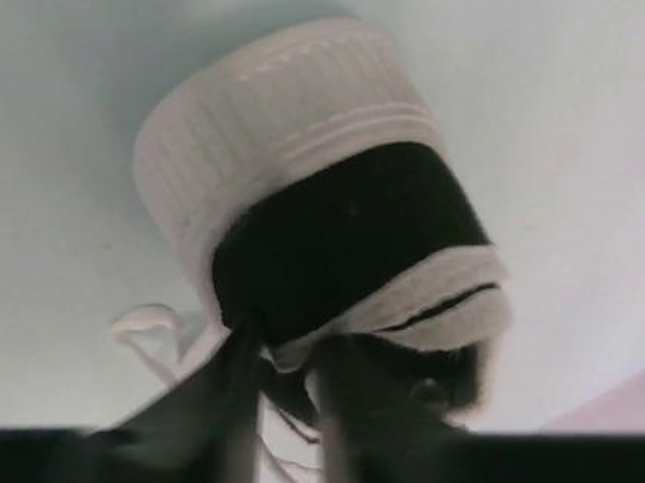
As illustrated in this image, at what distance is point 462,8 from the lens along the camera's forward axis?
17.2 cm

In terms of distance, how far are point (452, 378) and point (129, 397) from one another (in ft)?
0.531

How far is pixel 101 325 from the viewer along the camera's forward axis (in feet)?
0.666

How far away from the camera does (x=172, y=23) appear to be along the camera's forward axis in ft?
0.445

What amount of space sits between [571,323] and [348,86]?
1.207 feet

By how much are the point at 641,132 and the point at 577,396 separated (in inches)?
17.46

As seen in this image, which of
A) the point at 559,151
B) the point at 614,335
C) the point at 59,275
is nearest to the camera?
the point at 59,275

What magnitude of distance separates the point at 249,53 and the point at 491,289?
2.83 inches

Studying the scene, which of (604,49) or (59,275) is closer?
(59,275)

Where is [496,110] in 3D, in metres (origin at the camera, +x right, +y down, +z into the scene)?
(0.061, -0.046, 0.213)

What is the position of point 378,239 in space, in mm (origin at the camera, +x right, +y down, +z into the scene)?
(11, 0, 116)

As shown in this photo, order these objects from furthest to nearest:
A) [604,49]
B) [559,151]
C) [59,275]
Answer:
[559,151]
[604,49]
[59,275]

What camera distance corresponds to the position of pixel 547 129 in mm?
237

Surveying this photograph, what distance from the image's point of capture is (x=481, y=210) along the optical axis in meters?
0.260

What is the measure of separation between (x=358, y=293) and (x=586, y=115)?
0.173m

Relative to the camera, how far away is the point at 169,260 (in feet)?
0.637

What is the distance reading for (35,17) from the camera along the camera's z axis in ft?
0.396

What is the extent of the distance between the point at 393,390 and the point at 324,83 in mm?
66

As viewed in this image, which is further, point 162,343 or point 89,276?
point 162,343

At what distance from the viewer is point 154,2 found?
0.130 m

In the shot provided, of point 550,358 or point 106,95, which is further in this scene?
point 550,358

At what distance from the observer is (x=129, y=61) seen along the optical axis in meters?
0.137

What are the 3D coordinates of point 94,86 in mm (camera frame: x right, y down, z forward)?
(-54, -37, 138)
